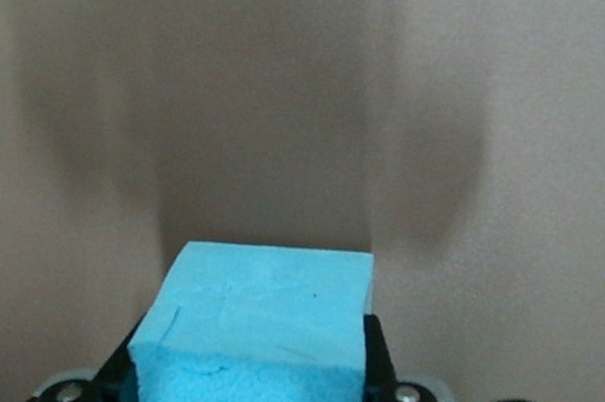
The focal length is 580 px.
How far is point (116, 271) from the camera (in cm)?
19.6
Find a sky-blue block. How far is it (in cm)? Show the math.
Pixel: (246, 347)
Edges: (137, 366), (362, 381)
Size in pixels = sqrt((362 - 137)^2 + (381 - 366)^2) = 225 px
True size ≈ 5.0 cm
Distance from the camera = focal length * true size / size in pixels = 580 * 5.0 / 225 = 12.9 cm
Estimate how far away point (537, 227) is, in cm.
17.2
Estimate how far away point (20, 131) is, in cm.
19.2
